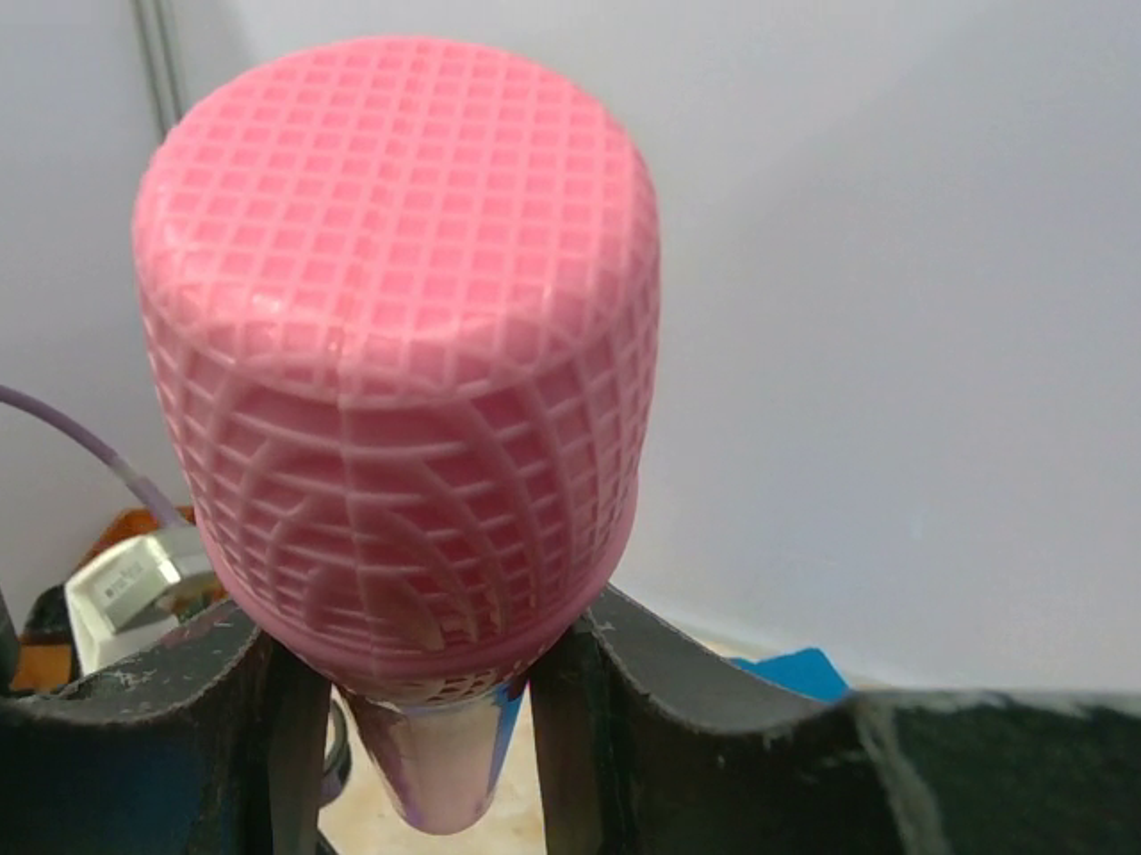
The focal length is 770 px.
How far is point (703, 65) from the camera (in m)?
0.577
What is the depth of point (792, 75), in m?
0.546
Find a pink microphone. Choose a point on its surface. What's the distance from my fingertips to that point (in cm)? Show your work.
Where the fingertips would meet: at (436, 539), depth ≈ 14.9 cm
Pink microphone: at (402, 248), depth ≈ 5.9 cm
Forward = object depth − fingertip depth = 5.9 − 14.9 = -9.0 cm
Right of the fingertips ≈ 0.0 cm
Down from the fingertips ≈ -3.4 cm
Total distance = √(forward² + right² + down²) = √((-9.0)² + 0.0² + (-3.4)²) = 9.6 cm
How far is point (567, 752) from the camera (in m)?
0.097
